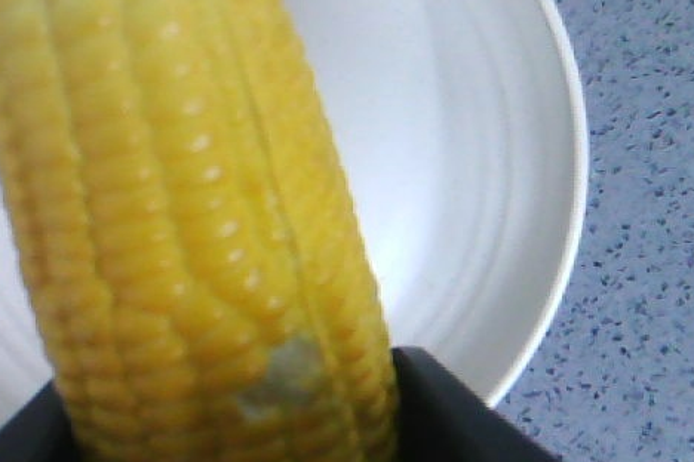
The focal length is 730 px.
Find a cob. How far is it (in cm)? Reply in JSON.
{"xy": [199, 282], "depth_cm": 8.3}
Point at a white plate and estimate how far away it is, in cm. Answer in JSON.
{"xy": [424, 11], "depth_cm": 20.2}
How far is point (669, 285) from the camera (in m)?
0.209
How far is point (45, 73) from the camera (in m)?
0.081
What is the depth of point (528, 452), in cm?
8.3
